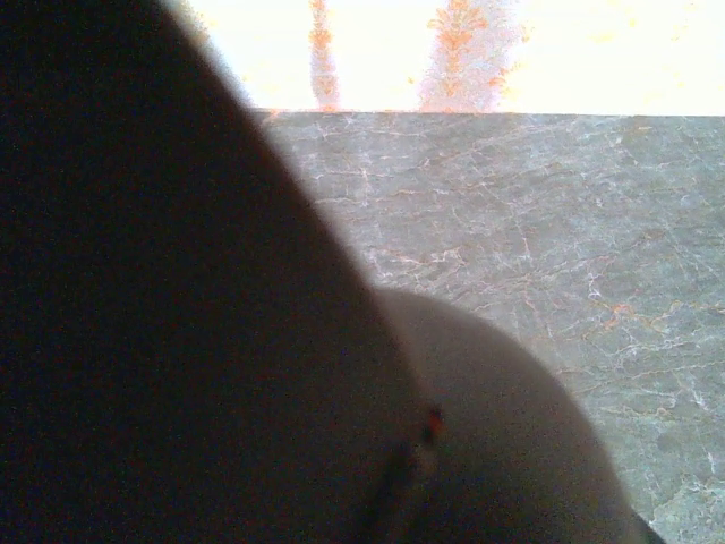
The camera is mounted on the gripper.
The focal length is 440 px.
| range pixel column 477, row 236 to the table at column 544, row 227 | 2.5 inches |
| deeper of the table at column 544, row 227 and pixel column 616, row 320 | The table at column 544, row 227 |
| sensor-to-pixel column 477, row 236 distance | 16.0 inches |
